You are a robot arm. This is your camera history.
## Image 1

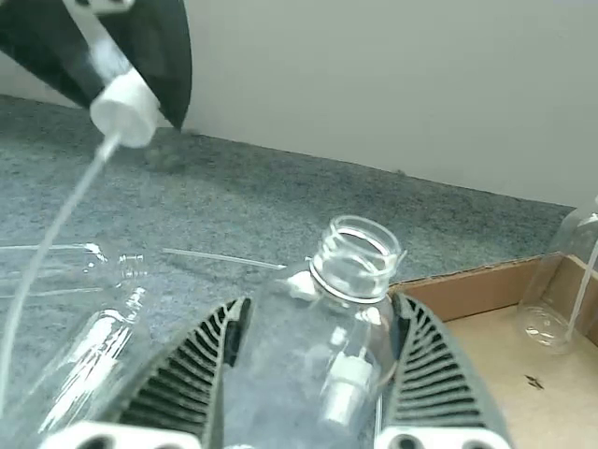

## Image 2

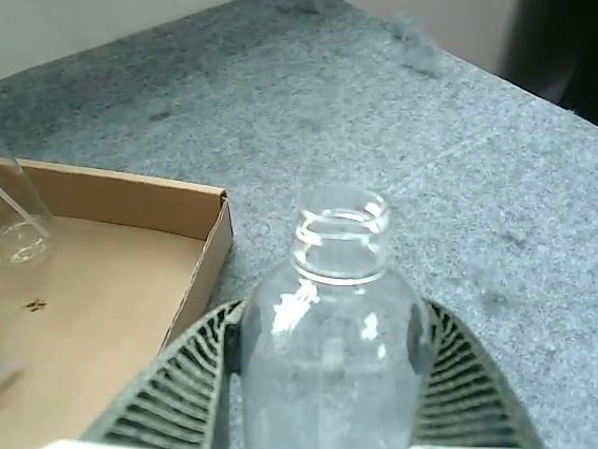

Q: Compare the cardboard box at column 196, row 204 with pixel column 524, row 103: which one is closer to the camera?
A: The cardboard box at column 196, row 204.
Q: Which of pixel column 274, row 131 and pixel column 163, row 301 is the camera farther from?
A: Pixel column 274, row 131.
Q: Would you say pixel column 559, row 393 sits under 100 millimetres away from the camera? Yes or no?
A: No.
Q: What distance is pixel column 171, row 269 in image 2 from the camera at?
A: 293 millimetres.
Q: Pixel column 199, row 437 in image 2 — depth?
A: 84 millimetres.
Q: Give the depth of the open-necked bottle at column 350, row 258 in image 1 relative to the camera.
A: 111 millimetres.
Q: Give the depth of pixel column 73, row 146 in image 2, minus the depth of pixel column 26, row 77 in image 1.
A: -165 millimetres.
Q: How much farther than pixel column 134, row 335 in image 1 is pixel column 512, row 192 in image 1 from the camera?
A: 187 millimetres.
